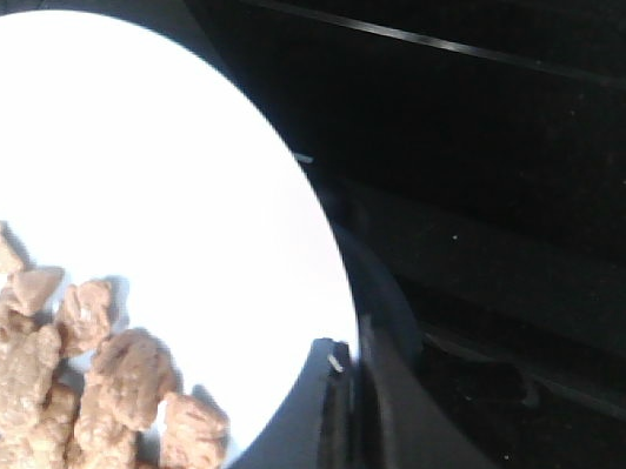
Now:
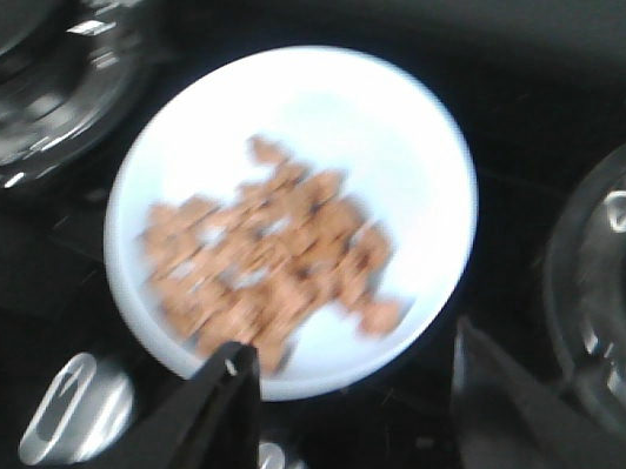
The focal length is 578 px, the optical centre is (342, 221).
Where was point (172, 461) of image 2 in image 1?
on the gripper
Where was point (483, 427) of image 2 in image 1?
on the gripper
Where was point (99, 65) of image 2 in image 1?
out of view
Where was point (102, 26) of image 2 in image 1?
out of view
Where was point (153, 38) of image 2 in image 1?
out of view
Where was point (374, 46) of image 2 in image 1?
out of view
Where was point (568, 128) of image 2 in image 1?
out of view
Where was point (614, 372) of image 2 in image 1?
out of view
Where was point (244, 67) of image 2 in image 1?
out of view
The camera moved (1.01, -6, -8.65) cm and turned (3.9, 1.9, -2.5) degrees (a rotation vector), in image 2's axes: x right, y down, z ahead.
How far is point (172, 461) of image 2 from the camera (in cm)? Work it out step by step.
In image 1: it moves with the camera, so can't triangulate
Depth ≈ 7.3 cm
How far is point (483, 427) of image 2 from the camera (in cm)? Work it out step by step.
In image 1: it moves with the camera, so can't triangulate
Depth ≈ 9.3 cm
